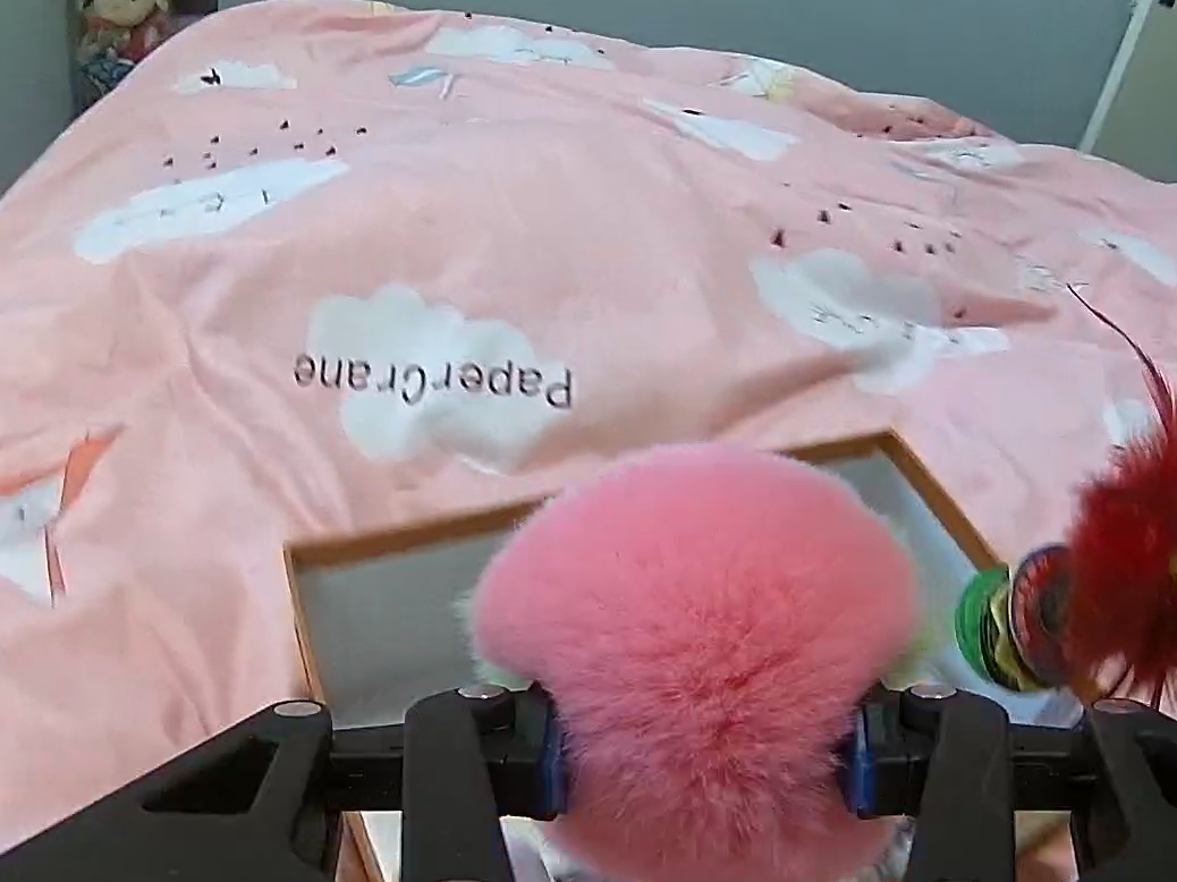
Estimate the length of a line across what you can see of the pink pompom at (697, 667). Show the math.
True size ≈ 5.9 cm
Edges: (500, 667), (890, 667)
Size in pixels = 890 − 500 = 390 px
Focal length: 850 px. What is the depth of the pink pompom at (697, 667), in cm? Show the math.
Distance = focal length × true size ÷ size in pixels = 850 × 5.9 ÷ 390 = 12.9 cm
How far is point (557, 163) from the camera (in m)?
0.59
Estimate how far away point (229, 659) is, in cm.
33.7
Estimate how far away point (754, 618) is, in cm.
12.2
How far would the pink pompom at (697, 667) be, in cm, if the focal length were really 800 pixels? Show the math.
Distance = focal length × true size ÷ size in pixels = 800 × 5.9 ÷ 390 = 12.1 cm
